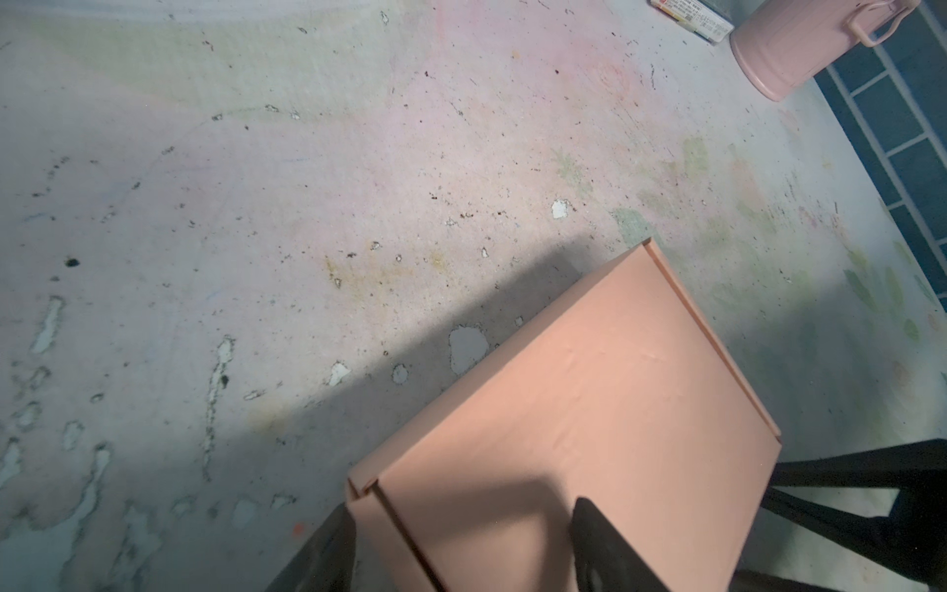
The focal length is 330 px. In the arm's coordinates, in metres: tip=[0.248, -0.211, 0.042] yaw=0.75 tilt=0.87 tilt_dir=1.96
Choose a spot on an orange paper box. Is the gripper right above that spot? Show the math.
Orange paper box: at (613, 410)
Spot straight below the gripper: (457, 516)
Offset right in the picture ≈ 0.056 m
Offset up in the picture ≈ 0.029 m
Picture right, in the arm's axes = (cos(yaw), sin(yaw)) = (cos(0.75), sin(0.75)) = (0.732, 0.682)
Picture up, in the arm's axes = (-sin(yaw), cos(yaw)) = (-0.682, 0.732)
Move = offset right × picture right + offset up × picture up = 0.056 × (0.732, 0.682) + 0.029 × (-0.682, 0.732) = (0.021, 0.059) m
Target = tip + move = (0.248, -0.211) + (0.021, 0.059) = (0.269, -0.152) m
Distance to move = √(0.021² + 0.059²) = 0.063 m
Lined up (within 0.02 m)? 0.063 ≥ 0.02, so no
